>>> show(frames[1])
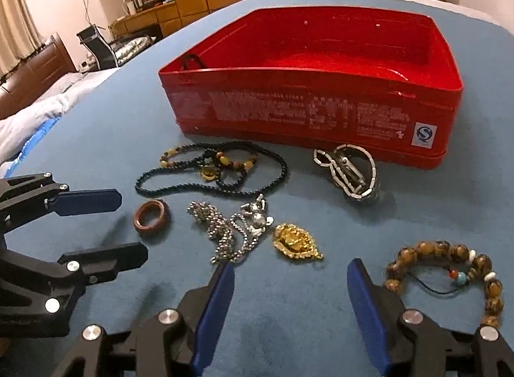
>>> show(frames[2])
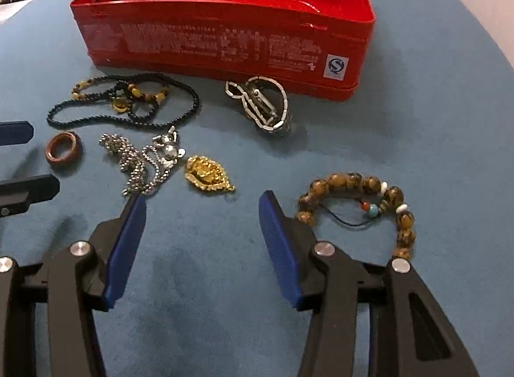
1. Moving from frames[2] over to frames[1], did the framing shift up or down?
Up.
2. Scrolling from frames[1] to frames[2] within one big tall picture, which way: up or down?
Down.
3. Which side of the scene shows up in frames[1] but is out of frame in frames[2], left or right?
Left.
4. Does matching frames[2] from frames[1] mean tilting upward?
No.
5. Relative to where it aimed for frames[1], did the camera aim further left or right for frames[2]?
Right.
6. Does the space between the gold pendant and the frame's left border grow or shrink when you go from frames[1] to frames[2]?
Shrink.
